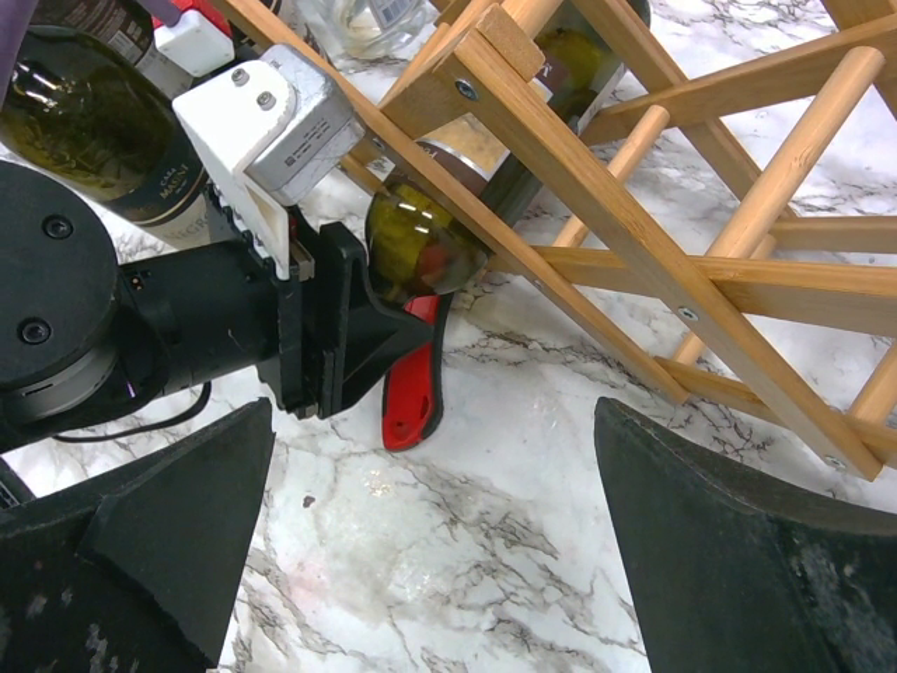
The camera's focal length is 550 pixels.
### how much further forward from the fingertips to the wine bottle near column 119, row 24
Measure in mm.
Around 369mm forward.

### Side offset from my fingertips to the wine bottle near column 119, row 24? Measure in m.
Best guess: 0.24m to the left.

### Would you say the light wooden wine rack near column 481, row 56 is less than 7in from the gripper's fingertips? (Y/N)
Y.

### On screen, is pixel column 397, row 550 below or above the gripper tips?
In the picture, pixel column 397, row 550 is below the gripper tips.

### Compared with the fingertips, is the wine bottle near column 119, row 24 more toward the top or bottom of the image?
The wine bottle near column 119, row 24 is closer to the top edge than the fingertips.

